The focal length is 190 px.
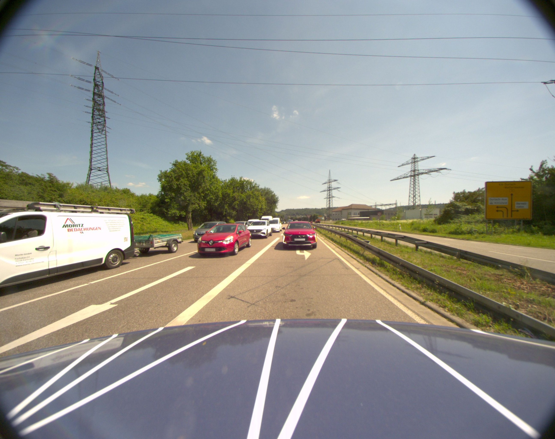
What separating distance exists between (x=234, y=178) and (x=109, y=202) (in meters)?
20.2

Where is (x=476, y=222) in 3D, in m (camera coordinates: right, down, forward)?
(26.85, 0.07, 26.39)

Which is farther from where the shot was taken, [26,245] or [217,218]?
[217,218]

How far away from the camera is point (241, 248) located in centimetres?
958

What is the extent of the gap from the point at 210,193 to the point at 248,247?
25744 millimetres

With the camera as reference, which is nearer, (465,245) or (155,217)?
(465,245)

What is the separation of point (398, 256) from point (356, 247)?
1.68 metres

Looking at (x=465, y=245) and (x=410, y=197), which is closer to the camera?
(x=465, y=245)

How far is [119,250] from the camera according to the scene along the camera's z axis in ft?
22.5

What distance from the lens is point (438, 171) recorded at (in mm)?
60255

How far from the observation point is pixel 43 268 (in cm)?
484

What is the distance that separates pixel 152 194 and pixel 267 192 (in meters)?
38.6

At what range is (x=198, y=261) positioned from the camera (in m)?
8.41

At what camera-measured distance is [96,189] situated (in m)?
26.6

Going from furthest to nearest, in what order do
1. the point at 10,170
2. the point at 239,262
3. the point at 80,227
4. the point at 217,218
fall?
1. the point at 217,218
2. the point at 10,170
3. the point at 239,262
4. the point at 80,227

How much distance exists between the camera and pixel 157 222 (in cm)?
2883

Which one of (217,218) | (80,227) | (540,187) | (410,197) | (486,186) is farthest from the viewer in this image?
(410,197)

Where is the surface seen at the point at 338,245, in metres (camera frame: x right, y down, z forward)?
(3.57, 1.45, 11.68)

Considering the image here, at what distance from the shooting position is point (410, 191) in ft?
217

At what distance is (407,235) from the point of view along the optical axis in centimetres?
2413

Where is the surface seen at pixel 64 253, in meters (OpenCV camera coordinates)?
(-5.81, 0.86, 5.28)

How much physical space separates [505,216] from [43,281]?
95.0ft

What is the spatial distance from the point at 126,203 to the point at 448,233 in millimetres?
40498
